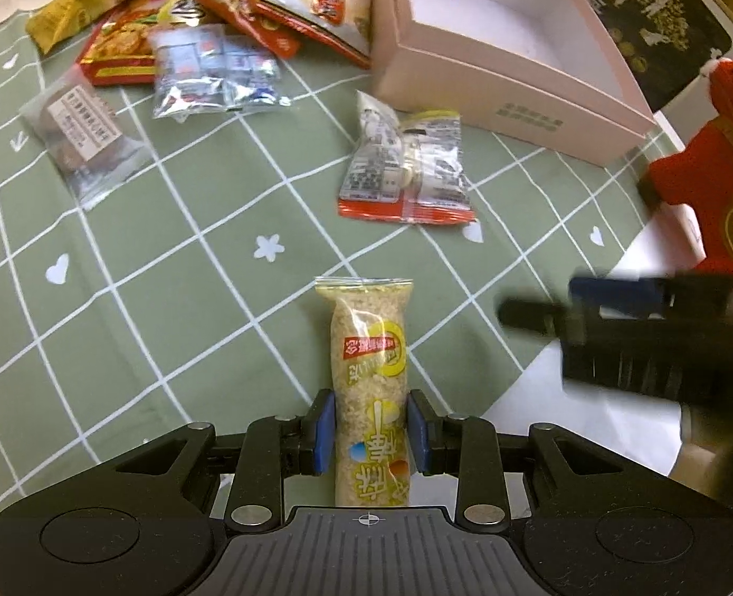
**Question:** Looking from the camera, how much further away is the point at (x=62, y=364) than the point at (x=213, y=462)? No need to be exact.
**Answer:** roughly 2 in

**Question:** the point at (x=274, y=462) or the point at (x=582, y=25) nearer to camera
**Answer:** the point at (x=274, y=462)

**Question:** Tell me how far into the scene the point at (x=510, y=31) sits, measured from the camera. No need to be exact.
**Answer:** roughly 11 in

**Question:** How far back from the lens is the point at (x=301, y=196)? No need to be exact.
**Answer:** roughly 7 in

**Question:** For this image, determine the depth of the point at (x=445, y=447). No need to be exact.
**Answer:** roughly 4 in

